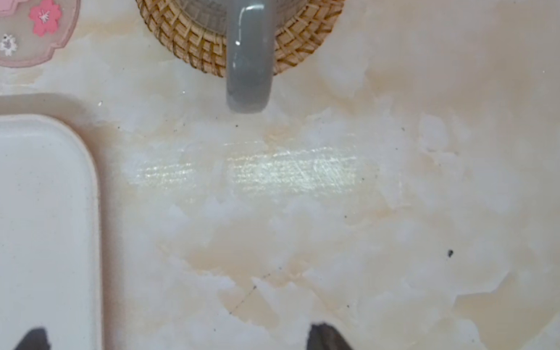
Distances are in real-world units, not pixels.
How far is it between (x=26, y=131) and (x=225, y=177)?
99 mm

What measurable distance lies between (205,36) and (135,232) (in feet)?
0.308

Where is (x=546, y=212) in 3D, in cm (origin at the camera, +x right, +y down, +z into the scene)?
(11.6, 1.2, 25.6)

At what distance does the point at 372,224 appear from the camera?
0.246m

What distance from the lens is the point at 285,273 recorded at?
24.0 cm

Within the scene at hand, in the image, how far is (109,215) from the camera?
22.8 cm

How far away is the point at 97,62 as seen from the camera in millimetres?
225

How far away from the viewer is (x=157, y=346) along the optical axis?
233mm

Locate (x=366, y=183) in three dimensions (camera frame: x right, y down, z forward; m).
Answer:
(0.038, 0.002, 0.245)

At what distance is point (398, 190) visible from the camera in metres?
0.247

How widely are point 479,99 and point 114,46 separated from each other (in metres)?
0.175

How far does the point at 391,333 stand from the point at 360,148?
0.077m

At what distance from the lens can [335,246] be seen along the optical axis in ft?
0.798

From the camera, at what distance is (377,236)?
24.6 centimetres

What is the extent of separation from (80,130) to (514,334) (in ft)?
0.699

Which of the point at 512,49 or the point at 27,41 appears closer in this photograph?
the point at 27,41

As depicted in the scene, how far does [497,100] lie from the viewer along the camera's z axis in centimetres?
25.2

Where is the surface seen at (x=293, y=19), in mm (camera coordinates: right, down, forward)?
(6, -69, 228)

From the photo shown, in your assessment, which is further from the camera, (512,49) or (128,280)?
(512,49)

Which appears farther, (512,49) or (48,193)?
(512,49)

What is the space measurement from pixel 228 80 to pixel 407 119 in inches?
5.04
